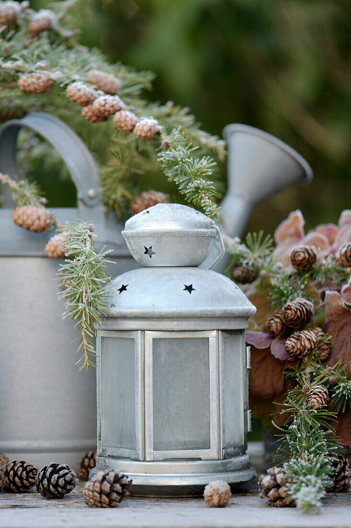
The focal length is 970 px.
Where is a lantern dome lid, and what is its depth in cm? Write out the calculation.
Position in the image: (177, 294)
Edges: (111, 294), (247, 299)
Span in the image = sqrt((247 - 111)^2 + (299 - 294)^2) = 136 px
Actual span: about 9.8 cm
Distance from the camera = focal length * actual span / span in the image = 970 * 9.8 / 136 = 69.9 cm
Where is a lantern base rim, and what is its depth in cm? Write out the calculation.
Position in the image: (181, 476)
Edges: (89, 475), (255, 474)
Span in the image = sqrt((255 - 89)^2 + (475 - 474)^2) = 166 px
Actual span: about 11.8 cm
Distance from the camera = focal length * actual span / span in the image = 970 * 11.8 / 166 = 69.0 cm
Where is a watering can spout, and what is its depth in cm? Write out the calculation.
Position in the image: (255, 175)
Edges: (207, 266), (274, 137)
Span in the image = sqrt((274 - 207)^2 + (266 - 137)^2) = 145 px
Actual span: about 13.5 cm
Distance from the camera = focal length * actual span / span in the image = 970 * 13.5 / 145 = 90.3 cm
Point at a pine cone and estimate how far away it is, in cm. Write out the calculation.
Position in the image: (106, 489)
Edges: (84, 497), (131, 481)
Span in the image = sqrt((131 - 84)^2 + (497 - 481)^2) = 50 px
Actual span: about 3.5 cm
Distance from the camera = focal length * actual span / span in the image = 970 * 3.5 / 50 = 67.9 cm
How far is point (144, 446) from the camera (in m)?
0.689
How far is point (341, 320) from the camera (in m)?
0.776
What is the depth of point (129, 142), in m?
0.845
